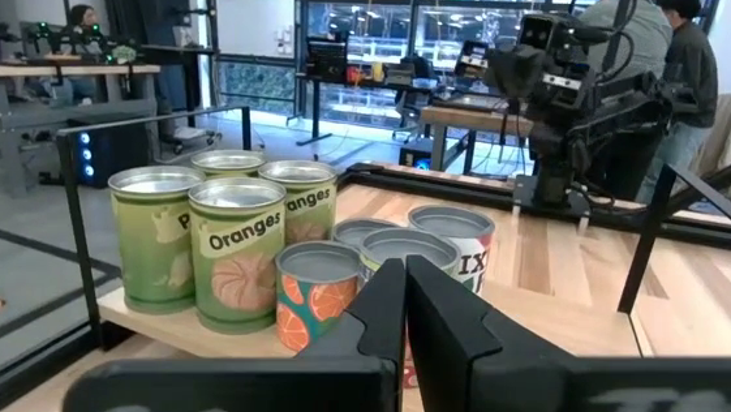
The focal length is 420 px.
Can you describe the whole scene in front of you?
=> Several cans with colourful labels stand together on a light wooden shelf with a black metal frame, and my dark gripper fingers reach in from the bottom of the view. Beyond them is a wooden work surface with a black robot arm mounted at its edge. In the background, a few people are in a workspace with desks, equipment and large windows.
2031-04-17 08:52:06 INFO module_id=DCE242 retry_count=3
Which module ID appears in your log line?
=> DCE242
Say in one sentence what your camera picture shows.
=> It shows my black gripper in front of a group of labelled cans on a wooden shelf, with another robot arm and some people in a workshop behind.
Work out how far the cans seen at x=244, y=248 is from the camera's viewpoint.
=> around 287 millimeters
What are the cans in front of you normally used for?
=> Storing preserved food
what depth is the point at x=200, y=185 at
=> around 307 millimeters
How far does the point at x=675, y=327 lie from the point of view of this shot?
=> around 436 millimeters
